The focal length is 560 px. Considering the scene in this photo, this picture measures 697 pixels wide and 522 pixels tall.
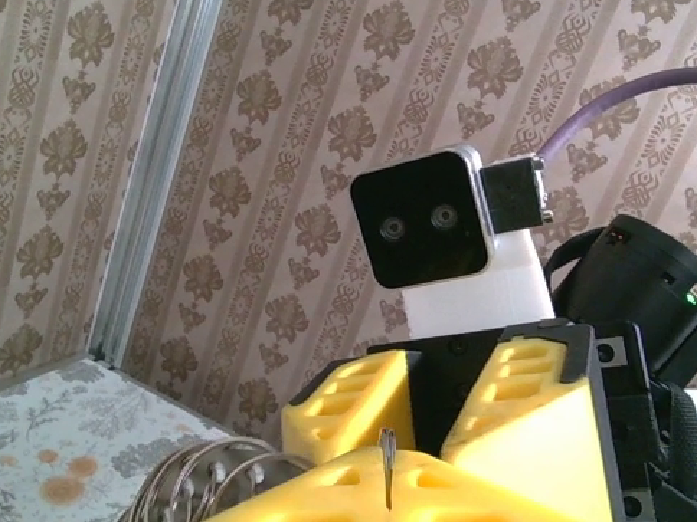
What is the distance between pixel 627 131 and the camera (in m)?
0.632

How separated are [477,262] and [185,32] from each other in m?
0.710

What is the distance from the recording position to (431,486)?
78 mm

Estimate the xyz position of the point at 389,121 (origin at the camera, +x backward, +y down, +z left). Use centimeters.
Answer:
(-71.8, -17.8, -5.3)

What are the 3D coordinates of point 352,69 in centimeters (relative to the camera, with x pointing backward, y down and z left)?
(-72.5, -24.5, -0.5)

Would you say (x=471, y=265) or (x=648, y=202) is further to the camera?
(x=648, y=202)

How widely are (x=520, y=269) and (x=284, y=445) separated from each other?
0.312 feet

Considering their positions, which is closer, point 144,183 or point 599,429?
point 599,429

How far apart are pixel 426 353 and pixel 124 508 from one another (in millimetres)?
526

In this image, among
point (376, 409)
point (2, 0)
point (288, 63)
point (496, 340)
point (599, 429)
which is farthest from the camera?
point (288, 63)

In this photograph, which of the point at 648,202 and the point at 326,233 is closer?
the point at 648,202

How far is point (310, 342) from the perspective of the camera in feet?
2.598

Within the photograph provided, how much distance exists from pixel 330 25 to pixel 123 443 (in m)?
0.579

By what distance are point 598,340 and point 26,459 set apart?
2.061 feet

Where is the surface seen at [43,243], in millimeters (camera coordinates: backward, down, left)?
(-715, -21, 379)

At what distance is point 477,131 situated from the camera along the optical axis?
0.684 metres

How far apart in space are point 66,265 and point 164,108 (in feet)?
0.822

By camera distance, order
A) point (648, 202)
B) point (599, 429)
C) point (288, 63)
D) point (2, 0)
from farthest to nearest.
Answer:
point (288, 63), point (648, 202), point (2, 0), point (599, 429)

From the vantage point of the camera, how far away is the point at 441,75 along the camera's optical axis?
690 millimetres

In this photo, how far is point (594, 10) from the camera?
62.7 cm

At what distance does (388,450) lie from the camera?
0.088 metres

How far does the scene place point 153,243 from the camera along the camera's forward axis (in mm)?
852

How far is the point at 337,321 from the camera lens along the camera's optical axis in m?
0.774
